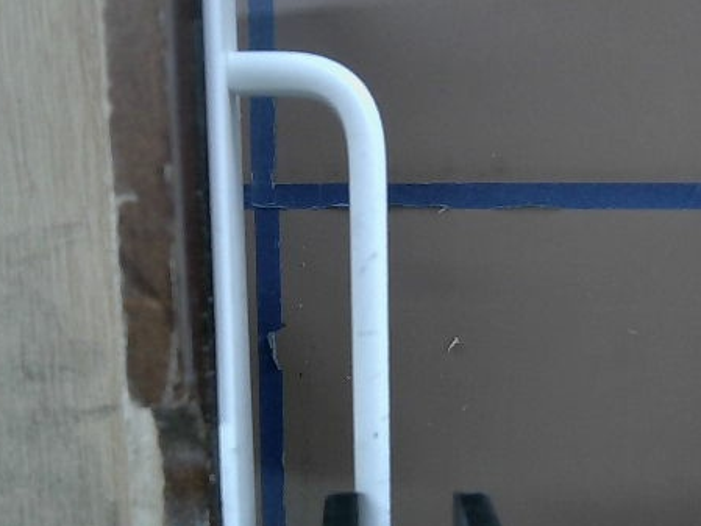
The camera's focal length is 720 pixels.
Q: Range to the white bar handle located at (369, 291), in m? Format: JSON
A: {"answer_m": 0.145}
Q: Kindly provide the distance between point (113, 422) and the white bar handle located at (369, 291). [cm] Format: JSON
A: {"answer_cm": 8.7}
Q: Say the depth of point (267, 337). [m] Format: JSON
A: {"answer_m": 0.293}
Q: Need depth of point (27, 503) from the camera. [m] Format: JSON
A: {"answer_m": 0.191}
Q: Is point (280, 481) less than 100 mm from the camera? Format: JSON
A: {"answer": false}
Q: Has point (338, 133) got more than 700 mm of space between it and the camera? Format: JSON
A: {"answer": false}
